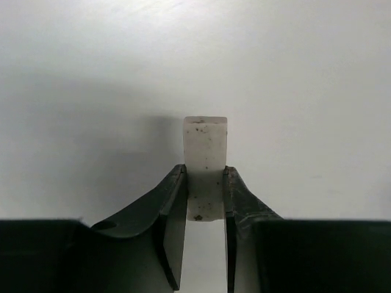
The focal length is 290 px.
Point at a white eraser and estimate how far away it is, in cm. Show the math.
Pixel: (205, 138)
Endpoints: (187, 168), (224, 168)
Size in the image = 224 - 187 = 37 px
Real size ~ 1.8 cm
Distance = focal length * real size / size in the image = 290 * 1.8 / 37 = 14.1 cm
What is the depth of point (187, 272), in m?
0.229
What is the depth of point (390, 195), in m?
0.265
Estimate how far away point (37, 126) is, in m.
0.168
